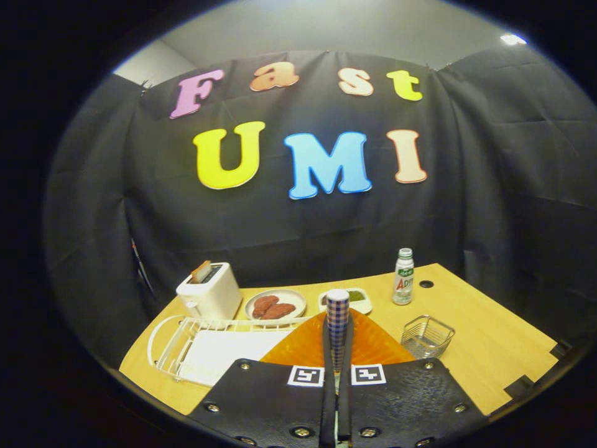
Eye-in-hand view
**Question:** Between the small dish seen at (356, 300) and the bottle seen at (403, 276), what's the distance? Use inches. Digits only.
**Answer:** 6.8

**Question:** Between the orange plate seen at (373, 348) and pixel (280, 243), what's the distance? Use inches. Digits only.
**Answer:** 29.5

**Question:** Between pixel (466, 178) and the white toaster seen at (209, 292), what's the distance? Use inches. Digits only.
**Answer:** 47.9

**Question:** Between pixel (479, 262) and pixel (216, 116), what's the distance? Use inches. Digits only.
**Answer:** 58.5

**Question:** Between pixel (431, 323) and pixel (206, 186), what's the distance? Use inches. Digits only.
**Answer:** 37.4

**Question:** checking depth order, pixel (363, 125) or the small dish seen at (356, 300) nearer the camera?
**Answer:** small dish seen at (356, 300)

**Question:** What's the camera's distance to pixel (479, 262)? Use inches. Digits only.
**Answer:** 26.8

